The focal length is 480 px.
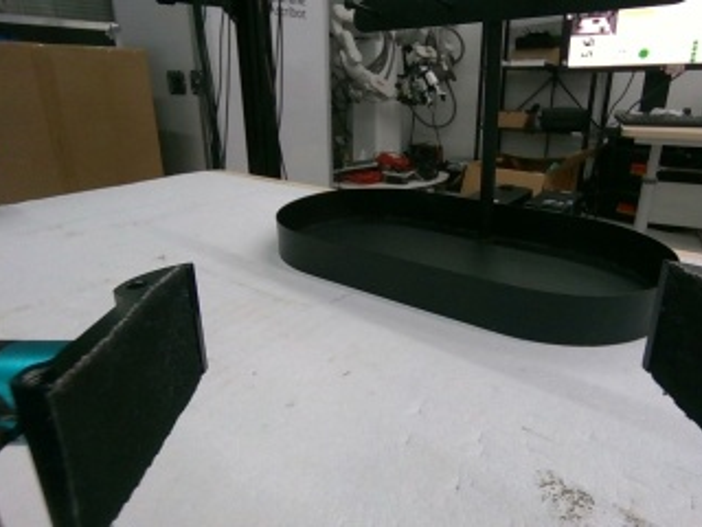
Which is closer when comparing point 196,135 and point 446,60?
point 196,135

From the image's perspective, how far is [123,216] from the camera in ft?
1.661

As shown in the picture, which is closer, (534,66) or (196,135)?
(196,135)

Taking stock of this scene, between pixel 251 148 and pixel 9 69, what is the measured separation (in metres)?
0.891

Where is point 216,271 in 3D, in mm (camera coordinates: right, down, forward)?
(-99, 6, 358)

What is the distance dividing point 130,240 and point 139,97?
5.933 feet

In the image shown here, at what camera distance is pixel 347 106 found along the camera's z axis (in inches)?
130.33

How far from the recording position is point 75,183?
188.2cm

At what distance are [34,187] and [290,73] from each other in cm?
132.8

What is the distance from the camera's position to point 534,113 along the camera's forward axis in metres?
2.839

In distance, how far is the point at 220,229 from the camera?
1.494 ft

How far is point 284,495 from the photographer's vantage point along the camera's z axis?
0.543ft

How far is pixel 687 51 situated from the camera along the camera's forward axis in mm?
1362

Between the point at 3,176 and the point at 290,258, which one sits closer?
the point at 290,258

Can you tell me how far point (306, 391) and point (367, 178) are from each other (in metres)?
2.957

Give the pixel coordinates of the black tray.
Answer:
[479,264]

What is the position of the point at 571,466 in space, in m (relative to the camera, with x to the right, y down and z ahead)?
(0.081, 0.075, 0.171)

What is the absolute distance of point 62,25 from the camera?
6.327ft
